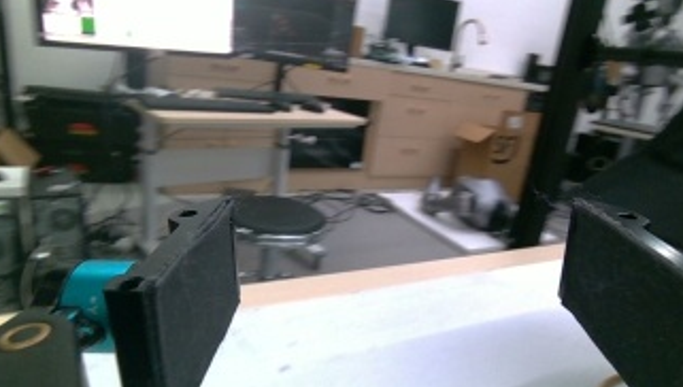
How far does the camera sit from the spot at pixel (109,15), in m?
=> 1.532
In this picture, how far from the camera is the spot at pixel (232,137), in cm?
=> 256.4
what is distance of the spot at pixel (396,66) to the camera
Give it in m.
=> 3.114
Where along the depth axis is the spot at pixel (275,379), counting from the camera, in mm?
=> 356
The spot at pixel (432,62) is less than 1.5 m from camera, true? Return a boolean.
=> False
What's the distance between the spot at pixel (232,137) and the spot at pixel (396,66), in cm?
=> 123.8
